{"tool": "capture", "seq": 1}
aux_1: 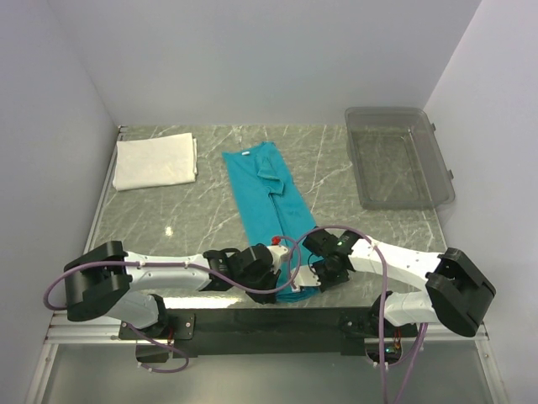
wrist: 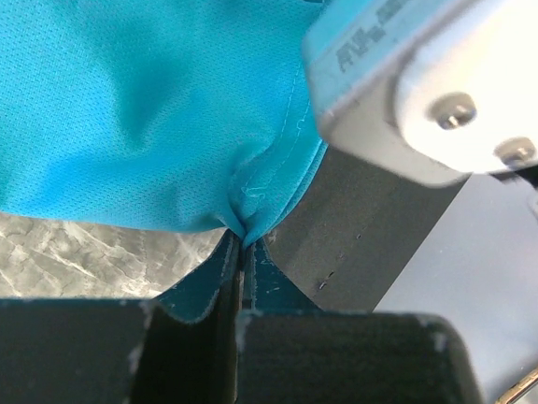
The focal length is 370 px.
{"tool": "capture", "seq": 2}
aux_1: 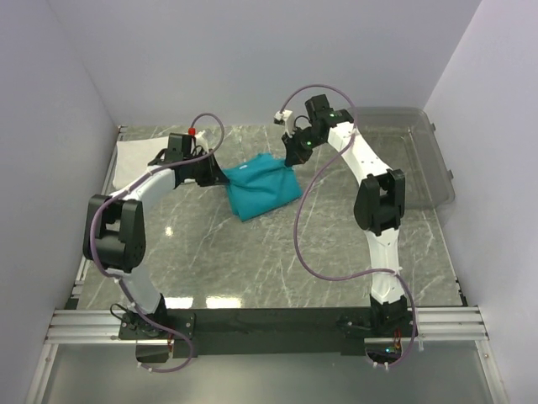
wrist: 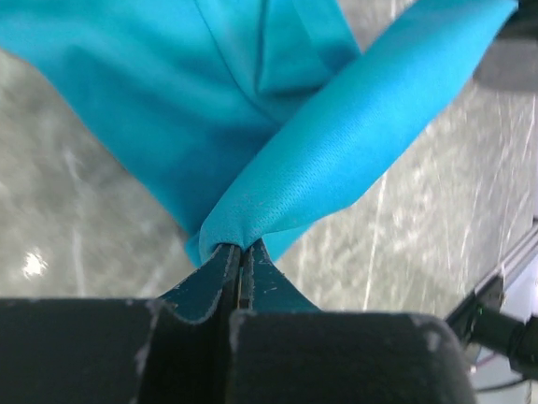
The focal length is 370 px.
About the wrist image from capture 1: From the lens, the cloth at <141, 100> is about 0.133 metres away.
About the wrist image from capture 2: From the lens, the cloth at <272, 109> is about 0.254 metres away.
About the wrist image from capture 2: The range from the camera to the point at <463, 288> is 0.562 metres.
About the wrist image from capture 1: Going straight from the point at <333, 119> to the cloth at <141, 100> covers 0.090 metres.
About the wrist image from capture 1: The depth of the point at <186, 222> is 0.152 metres.
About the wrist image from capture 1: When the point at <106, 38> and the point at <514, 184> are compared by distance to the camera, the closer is the point at <106, 38>.
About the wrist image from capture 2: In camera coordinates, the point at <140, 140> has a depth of 0.216 metres.
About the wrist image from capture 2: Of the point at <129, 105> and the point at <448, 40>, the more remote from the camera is the point at <129, 105>.
